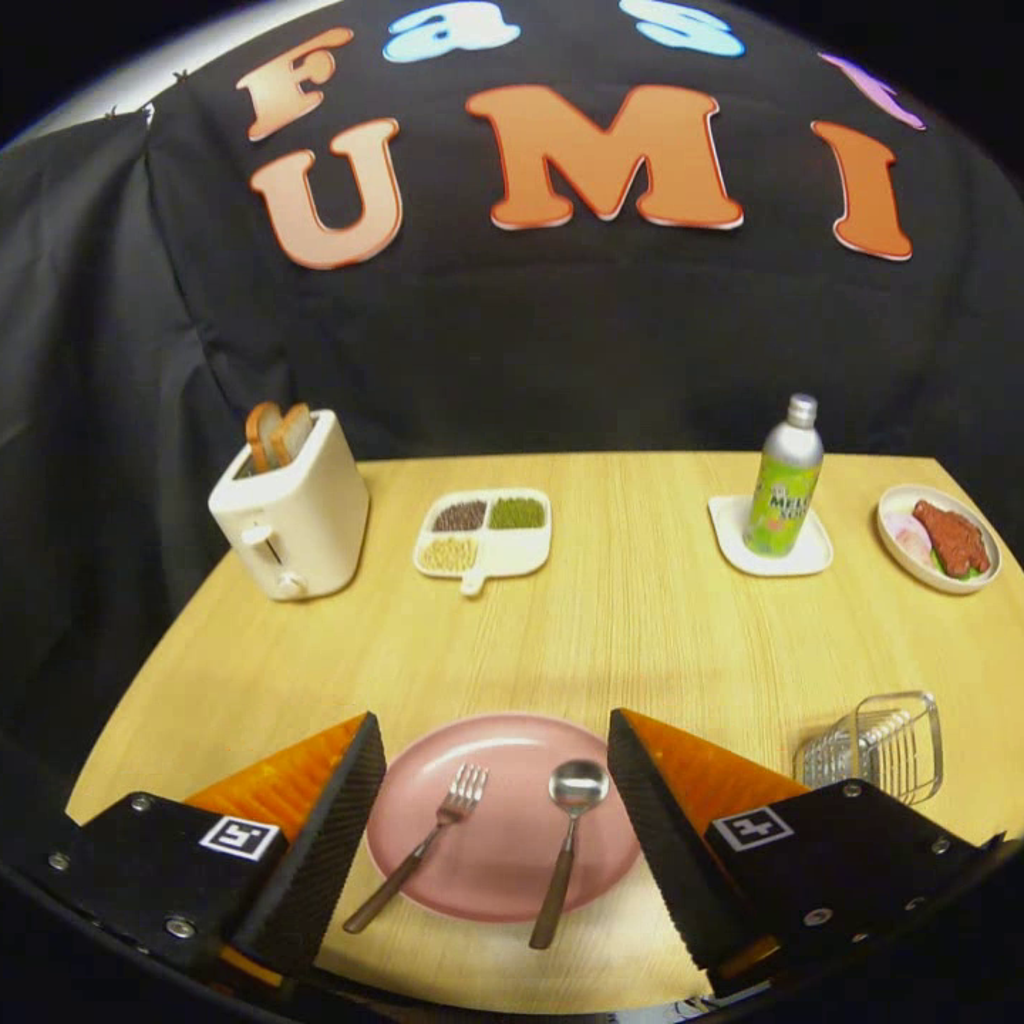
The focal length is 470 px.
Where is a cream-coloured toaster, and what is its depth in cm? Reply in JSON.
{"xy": [290, 504], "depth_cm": 43.0}
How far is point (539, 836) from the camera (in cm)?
26.2
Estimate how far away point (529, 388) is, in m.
0.725
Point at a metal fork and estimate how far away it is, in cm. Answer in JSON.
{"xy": [420, 849], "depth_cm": 25.5}
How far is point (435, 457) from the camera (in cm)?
87.6
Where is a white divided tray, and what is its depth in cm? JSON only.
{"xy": [482, 535], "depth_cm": 55.7}
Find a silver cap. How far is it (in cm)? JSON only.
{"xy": [804, 408], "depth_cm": 34.3}
